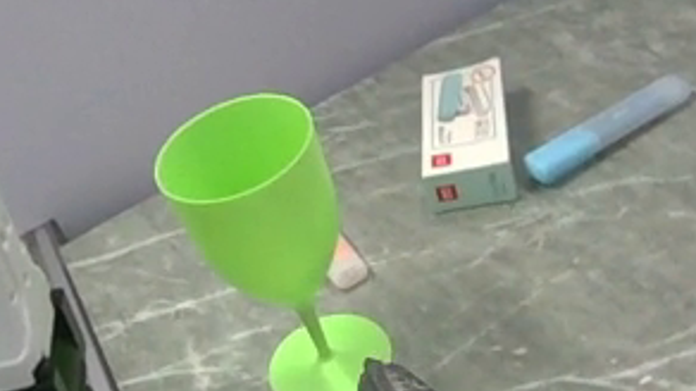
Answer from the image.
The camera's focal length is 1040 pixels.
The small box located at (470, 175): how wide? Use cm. Approximately 5.2cm.
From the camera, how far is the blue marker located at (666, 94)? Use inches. 26.0in or so.
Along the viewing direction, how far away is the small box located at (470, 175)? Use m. The camera is 0.646m from the small box located at (470, 175).
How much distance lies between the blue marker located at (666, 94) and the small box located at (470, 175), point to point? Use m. Straight line: 0.141m.
